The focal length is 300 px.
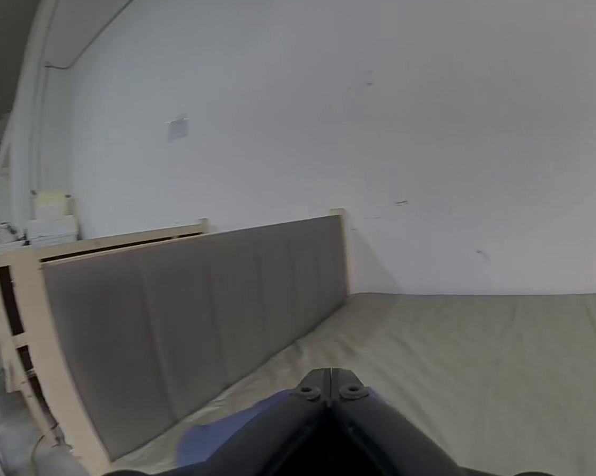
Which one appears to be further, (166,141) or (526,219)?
(166,141)

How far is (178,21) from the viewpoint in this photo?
1.794 meters

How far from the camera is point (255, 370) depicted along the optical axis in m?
0.722

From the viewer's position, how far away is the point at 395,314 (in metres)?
1.012

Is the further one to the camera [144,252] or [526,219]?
[526,219]

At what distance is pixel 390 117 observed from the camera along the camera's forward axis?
1186 mm

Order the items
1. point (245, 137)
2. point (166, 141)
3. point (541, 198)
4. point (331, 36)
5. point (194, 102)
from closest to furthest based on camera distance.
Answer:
1. point (541, 198)
2. point (331, 36)
3. point (245, 137)
4. point (194, 102)
5. point (166, 141)

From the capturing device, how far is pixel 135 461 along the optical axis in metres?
0.383

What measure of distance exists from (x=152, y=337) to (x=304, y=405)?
20.00 inches

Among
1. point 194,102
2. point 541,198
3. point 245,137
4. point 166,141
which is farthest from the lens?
point 166,141

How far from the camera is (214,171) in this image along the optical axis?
1733 millimetres

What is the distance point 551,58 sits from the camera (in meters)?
0.772

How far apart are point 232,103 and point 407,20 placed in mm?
1032

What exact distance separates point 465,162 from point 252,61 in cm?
124.6

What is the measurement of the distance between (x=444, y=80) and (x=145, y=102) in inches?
83.46

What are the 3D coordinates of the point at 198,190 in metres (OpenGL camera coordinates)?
(-0.625, 0.299, -1.819)

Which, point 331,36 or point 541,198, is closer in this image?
point 541,198

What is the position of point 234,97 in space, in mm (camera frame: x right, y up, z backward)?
(-375, 800, -1592)

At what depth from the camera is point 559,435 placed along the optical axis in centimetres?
29.3

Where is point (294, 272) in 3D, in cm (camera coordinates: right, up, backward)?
(-1.2, -10.6, -91.5)

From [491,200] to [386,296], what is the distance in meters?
0.596

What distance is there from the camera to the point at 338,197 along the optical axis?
4.456 ft

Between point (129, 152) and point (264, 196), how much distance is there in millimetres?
1498
